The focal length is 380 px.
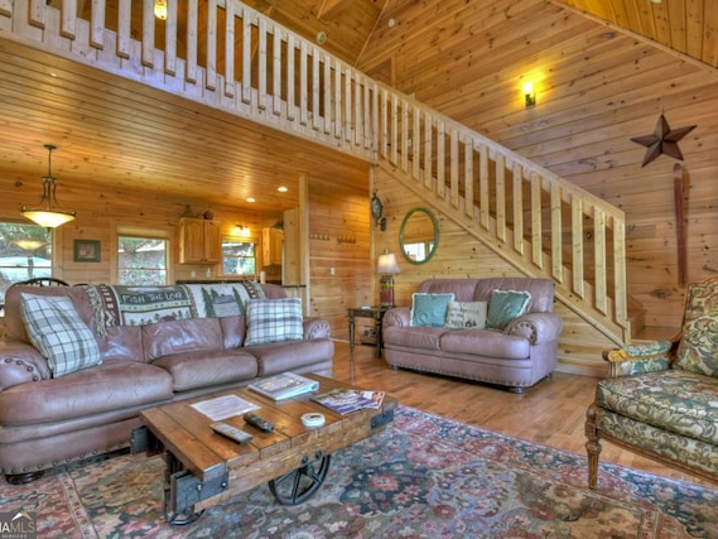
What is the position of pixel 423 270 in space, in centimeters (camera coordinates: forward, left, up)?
(487, -83, -2)

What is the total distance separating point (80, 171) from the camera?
5.18 m

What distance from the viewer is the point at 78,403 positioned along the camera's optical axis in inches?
74.2

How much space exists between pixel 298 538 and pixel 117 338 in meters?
1.92

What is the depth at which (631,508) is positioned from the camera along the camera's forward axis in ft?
5.06

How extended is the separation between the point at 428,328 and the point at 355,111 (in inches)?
112

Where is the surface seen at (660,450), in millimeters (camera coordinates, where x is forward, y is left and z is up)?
(1499, -1197, -716)

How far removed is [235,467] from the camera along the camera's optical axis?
1.22 metres

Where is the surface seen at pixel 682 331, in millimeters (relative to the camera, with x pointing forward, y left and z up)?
(2002, -1713, -328)

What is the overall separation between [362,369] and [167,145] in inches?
128

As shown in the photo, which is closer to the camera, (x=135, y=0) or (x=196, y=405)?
(x=196, y=405)

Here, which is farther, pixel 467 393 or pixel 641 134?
pixel 641 134

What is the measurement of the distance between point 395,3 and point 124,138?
511 cm

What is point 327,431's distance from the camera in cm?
147

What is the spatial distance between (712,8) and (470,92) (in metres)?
2.99

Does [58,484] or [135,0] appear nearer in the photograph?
[58,484]

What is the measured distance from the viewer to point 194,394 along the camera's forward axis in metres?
2.39

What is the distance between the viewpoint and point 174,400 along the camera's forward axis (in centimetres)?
229

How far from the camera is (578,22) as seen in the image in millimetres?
4538

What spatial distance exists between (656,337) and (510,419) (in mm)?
2051

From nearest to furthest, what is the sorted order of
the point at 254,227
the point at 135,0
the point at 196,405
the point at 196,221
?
the point at 196,405, the point at 135,0, the point at 196,221, the point at 254,227

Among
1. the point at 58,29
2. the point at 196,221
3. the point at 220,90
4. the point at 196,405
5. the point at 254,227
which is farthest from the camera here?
the point at 254,227

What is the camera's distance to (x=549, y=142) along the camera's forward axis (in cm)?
483
